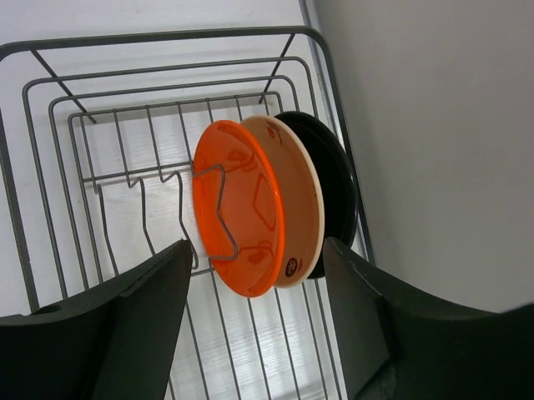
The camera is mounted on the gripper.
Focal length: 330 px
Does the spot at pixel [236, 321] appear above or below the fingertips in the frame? In the frame, the spot at pixel [236, 321] is below the fingertips.
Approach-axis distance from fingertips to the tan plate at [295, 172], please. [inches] Approximately 4.0 in.
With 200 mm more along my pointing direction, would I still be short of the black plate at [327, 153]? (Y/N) N
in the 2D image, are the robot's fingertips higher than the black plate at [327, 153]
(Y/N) N.
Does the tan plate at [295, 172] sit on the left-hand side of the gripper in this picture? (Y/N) N
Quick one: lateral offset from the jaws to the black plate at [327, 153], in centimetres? 5.0 cm right to line up with the black plate at [327, 153].
